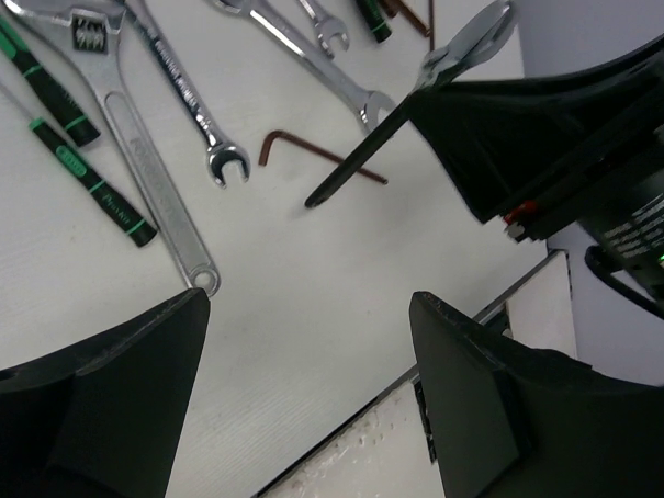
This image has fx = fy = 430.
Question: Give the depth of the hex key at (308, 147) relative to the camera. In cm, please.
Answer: 37.7 centimeters.

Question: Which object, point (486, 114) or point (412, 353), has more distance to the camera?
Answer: Point (412, 353).

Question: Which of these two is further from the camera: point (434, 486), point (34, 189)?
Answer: Point (434, 486).

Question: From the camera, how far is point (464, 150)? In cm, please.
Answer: 22.4 centimeters.

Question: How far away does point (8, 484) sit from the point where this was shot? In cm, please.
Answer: 5.9 centimeters.

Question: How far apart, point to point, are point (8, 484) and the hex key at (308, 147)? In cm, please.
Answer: 34.1 centimeters.

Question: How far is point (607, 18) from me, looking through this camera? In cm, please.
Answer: 54.2 centimeters.

